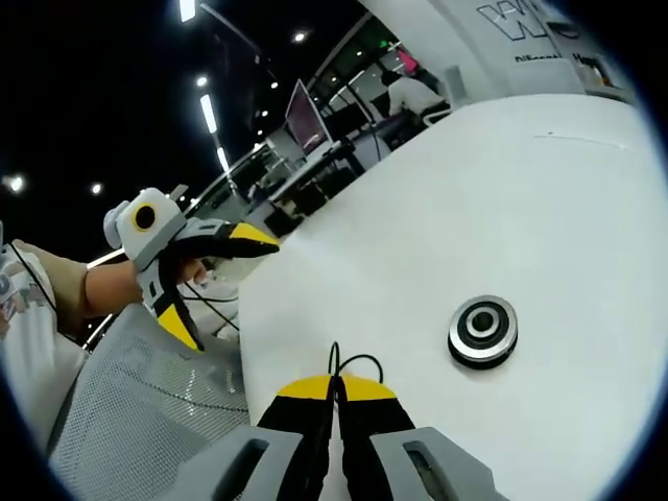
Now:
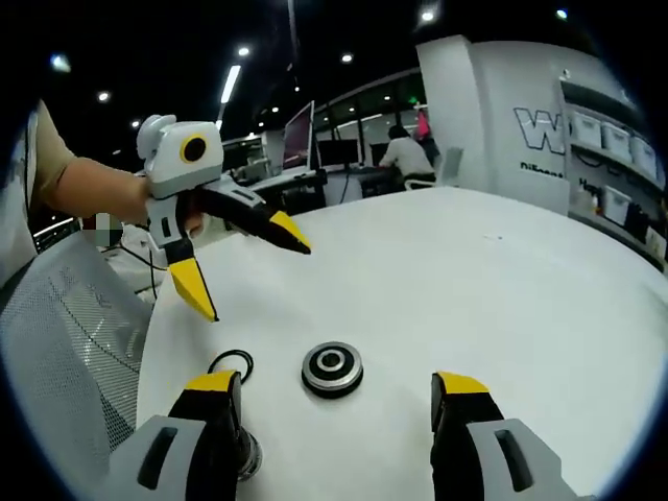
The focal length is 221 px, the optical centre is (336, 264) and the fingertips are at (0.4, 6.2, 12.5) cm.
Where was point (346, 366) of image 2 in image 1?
[501, 327]
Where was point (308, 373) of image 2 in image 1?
[458, 342]
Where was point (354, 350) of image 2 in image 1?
[506, 303]
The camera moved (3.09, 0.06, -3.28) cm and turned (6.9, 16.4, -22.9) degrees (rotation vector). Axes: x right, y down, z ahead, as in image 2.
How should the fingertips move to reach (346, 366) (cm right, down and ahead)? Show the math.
Same point in image 1: (501, 327)
Lens distortion: too large to triangulate
Depth by eye ≈ 13.7 cm
Right of the camera ≈ 0.6 cm
Down from the camera ≈ 6.9 cm
Offset = (right, down, depth) − fingertips = (0.6, 6.9, 13.7) − (0.4, 6.2, 12.5) = (0.2, 0.7, 1.2) cm
Between the fingers? maybe
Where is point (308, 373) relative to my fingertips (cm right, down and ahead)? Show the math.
Same point in image 1: (458, 342)
Lens distortion: too large to triangulate
Depth by eye ≈ 13.5 cm
Right of the camera ≈ -1.9 cm
Down from the camera ≈ 7.3 cm
Offset = (right, down, depth) − fingertips = (-1.9, 7.3, 13.5) − (0.4, 6.2, 12.5) = (-2.3, 1.1, 1.0) cm
Between the fingers? maybe
